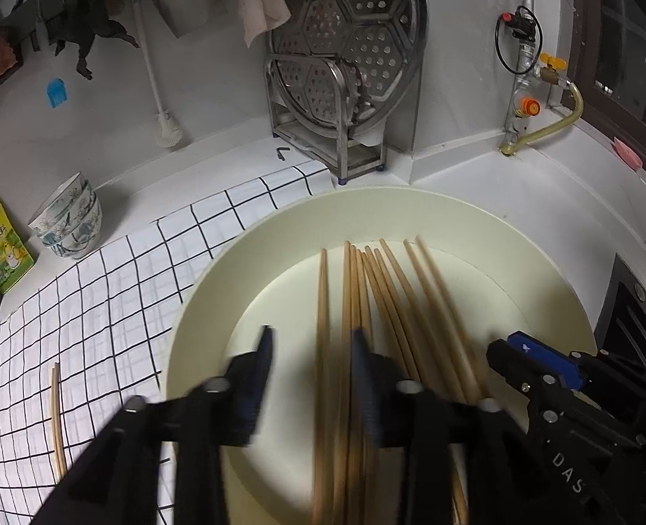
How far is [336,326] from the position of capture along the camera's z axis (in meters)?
0.206

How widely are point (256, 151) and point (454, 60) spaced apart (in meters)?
0.357

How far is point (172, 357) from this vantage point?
13.3 centimetres

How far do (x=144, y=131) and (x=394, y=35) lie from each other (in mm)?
398

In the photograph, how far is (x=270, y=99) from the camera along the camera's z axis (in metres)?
0.427

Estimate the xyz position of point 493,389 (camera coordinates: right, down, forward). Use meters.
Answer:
(0.130, 0.094, 0.162)

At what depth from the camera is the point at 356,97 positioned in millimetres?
282

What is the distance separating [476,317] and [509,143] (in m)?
0.419

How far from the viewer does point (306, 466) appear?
14.0 centimetres

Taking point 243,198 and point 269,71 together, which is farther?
point 269,71

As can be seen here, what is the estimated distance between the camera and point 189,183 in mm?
397

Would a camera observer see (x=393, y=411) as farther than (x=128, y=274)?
No

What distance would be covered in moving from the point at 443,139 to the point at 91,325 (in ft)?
1.770

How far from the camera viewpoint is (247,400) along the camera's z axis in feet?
0.252

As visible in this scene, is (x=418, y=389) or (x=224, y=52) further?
(x=224, y=52)

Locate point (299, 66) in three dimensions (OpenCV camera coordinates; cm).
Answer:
(-3.0, -28.3, 32.4)

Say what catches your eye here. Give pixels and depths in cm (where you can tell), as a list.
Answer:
- round perforated steamer plate (349, 52): 25.1 cm
- yellow hose (563, 123)
- wide cream bowl (241, 269): 19.9 cm
- checked cloth (102, 304): 24.6 cm

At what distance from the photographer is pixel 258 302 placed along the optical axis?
0.723 ft
